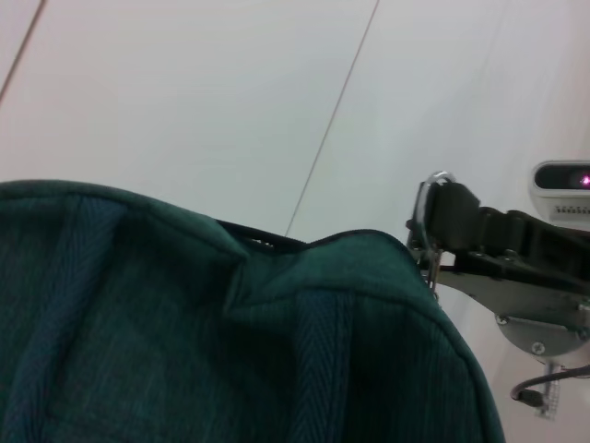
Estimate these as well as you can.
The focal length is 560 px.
Prompt: I want to know how far the point at (515,69) is from the point at (304,141). Answer in millimetres. A rough figure will do.
Response: 581 millimeters

Prompt: Of the point at (515,69) and the point at (304,141), which lies nearer to the camera?
Response: the point at (304,141)

Prompt: Along the viewing direction, how far away is the point at (233,147) (millimetres)? A rough figure will do.
Response: 587 millimeters

Prompt: Kindly provide the distance between the point at (395,198) and the point at (321,192). Answer in millimetres. A rough figure will do.
Response: 180 millimeters

